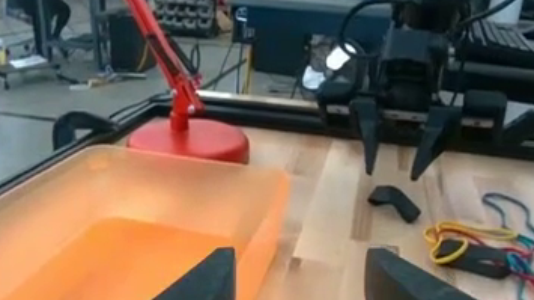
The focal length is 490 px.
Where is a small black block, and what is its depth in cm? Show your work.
Pixel: (385, 195)
Edge pixels: (374, 190), (419, 214)
Size in pixels = sqrt((419 - 374)^2 + (214 - 190)^2) = 51 px
Real size ≈ 5.3 cm
Depth = focal length * real size / size in pixels = 490 * 5.3 / 51 = 50.9 cm
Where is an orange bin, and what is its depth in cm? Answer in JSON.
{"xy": [15, 284], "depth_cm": 35.2}
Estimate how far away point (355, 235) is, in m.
0.441
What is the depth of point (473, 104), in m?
0.465
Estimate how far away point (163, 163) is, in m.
0.429
